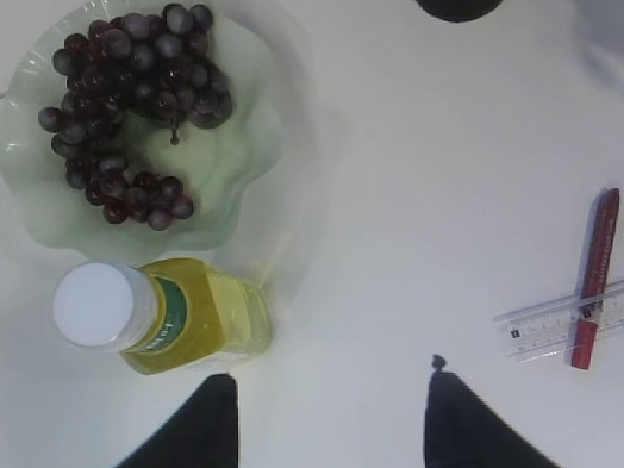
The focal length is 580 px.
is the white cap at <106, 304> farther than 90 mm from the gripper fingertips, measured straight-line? yep
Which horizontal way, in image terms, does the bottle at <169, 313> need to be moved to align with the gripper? right
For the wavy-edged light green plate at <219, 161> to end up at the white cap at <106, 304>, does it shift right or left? left
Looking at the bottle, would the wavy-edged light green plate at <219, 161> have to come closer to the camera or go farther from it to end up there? closer
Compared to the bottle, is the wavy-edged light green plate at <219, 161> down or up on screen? up
